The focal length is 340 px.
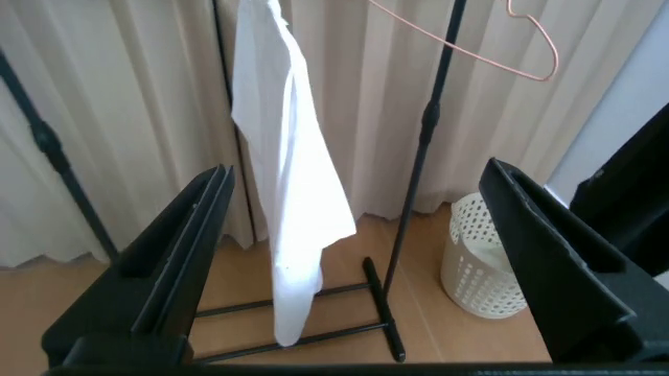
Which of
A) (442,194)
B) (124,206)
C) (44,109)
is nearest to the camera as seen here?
(44,109)

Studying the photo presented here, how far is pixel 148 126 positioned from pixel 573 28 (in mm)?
1392

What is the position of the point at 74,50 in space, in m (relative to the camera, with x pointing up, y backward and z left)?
(0.347, -0.863, 0.646)

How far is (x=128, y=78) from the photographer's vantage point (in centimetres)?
94.5

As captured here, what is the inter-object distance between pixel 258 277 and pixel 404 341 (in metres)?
0.599

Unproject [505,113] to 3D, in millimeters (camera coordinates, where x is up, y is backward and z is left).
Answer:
(282, -1295, -668)

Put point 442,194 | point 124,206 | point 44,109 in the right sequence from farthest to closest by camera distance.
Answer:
1. point 442,194
2. point 124,206
3. point 44,109

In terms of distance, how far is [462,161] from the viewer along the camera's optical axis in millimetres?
1436

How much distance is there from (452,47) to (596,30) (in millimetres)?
878

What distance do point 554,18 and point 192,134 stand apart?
1.194 metres

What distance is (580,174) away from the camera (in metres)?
1.478

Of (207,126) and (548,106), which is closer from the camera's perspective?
(207,126)

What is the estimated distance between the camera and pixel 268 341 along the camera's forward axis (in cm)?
118.2

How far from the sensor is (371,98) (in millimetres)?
1160

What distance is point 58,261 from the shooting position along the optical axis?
1.400 metres

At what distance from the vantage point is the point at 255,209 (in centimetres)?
131.0

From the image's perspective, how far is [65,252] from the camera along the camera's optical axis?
1325 mm

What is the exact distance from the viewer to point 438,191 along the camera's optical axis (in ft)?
4.955

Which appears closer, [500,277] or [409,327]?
[500,277]

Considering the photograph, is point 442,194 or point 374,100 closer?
point 374,100

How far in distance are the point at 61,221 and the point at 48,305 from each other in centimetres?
32.8

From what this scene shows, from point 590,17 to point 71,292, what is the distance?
2.072 meters

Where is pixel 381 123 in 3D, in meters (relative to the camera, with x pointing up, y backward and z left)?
(0.238, -1.282, -0.191)
